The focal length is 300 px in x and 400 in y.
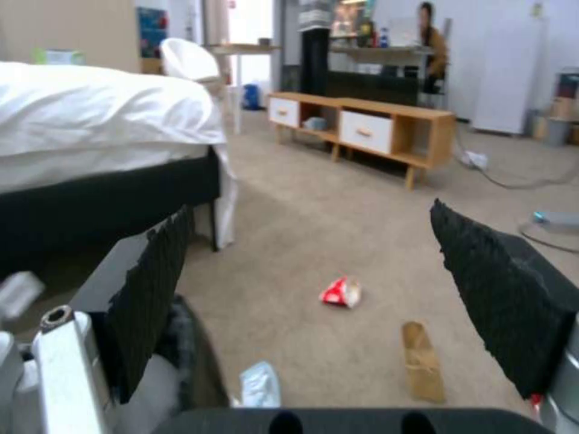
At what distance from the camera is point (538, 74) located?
369.9cm

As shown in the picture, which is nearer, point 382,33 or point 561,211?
point 561,211

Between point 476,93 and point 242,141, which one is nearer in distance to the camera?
point 242,141

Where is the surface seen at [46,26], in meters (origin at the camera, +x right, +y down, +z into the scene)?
(-2.707, -1.612, 3.242)

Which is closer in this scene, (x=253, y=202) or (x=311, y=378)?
(x=311, y=378)

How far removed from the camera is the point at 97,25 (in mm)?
3507

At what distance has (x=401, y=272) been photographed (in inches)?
48.38

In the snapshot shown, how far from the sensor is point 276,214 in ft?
5.459

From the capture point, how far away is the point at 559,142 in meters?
3.307

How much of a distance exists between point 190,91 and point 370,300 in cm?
90.0

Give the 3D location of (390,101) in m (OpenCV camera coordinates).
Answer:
(0.807, -0.711, 2.358)

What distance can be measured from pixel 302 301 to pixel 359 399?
36.2cm

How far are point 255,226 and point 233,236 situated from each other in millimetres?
136

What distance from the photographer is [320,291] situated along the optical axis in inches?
43.85

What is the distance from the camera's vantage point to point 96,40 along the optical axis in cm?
353.5

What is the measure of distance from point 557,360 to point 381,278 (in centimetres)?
117.3

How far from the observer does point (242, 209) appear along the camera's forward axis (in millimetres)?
1698

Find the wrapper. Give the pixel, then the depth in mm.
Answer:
[341,292], 1047 mm
